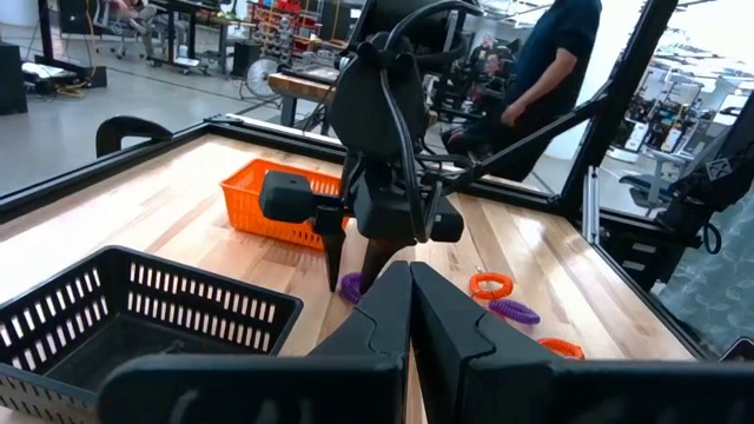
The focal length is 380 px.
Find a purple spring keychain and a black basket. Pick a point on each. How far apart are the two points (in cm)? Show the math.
Purple spring keychain: at (507, 306), depth ≈ 40.5 cm
Black basket: at (132, 305), depth ≈ 29.3 cm
Gap in the image plane ≈ 32.8 cm
Depth gap = 40.5 − 29.3 = 11.2 cm
Total distance = √(gap in the image plane² + depth gap²) = √(32.8² + 11.2²) = 34.7 cm
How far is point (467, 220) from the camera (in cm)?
64.0
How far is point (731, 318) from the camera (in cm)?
232.8
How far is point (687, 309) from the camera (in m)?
2.62
